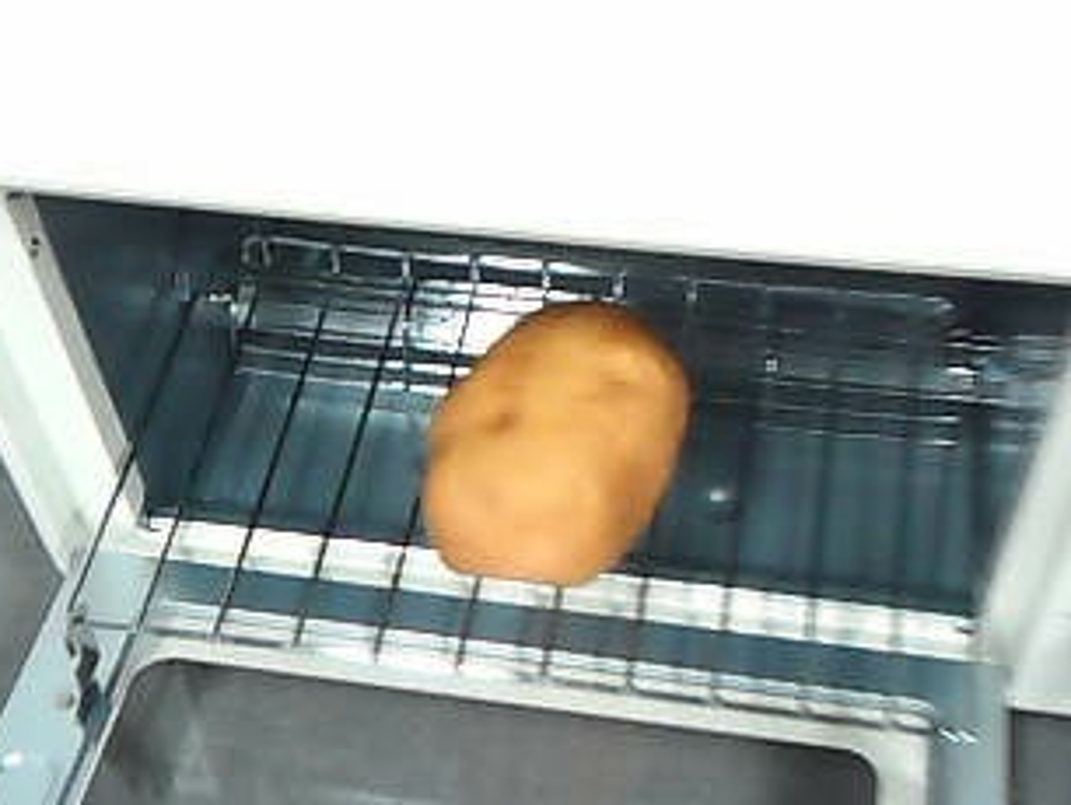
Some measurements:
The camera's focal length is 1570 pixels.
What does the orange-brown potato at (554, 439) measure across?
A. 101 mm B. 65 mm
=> B. 65 mm
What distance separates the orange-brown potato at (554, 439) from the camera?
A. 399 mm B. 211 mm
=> A. 399 mm
